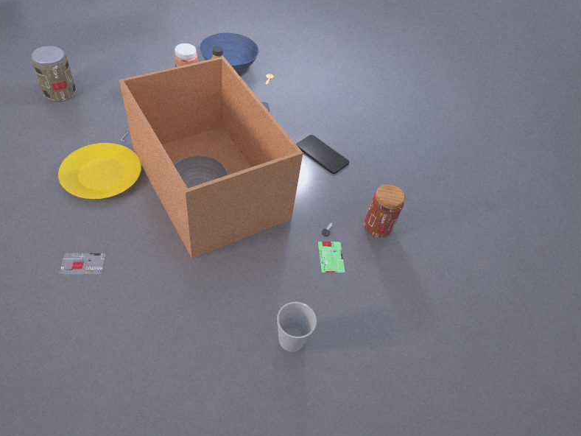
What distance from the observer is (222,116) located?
1.29m

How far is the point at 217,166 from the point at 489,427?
82.2cm

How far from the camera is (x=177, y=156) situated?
1.23 meters

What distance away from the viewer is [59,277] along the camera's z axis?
975 millimetres

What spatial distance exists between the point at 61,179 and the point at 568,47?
1.89 m

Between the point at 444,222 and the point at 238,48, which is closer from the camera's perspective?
the point at 444,222

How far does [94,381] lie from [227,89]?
29.14 inches

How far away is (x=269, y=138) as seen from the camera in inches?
42.11

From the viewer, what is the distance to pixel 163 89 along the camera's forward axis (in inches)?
44.49

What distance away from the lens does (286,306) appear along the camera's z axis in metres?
0.89

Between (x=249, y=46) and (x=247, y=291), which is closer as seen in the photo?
(x=247, y=291)

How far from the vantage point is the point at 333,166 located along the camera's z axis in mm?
1261

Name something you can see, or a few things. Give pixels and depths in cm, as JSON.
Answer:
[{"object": "phone", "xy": [322, 154], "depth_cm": 128.7}, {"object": "card", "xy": [331, 257], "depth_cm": 108.1}, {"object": "cup", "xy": [295, 325], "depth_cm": 94.7}, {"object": "jar", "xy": [384, 211], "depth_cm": 105.4}]

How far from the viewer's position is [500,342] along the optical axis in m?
0.99

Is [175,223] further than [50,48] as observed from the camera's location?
No

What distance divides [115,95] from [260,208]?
645 mm

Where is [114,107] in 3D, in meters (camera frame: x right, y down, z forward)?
(-0.502, -0.316, 1.330)

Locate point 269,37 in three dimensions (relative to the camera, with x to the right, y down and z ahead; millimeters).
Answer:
(-75, -640, 1652)
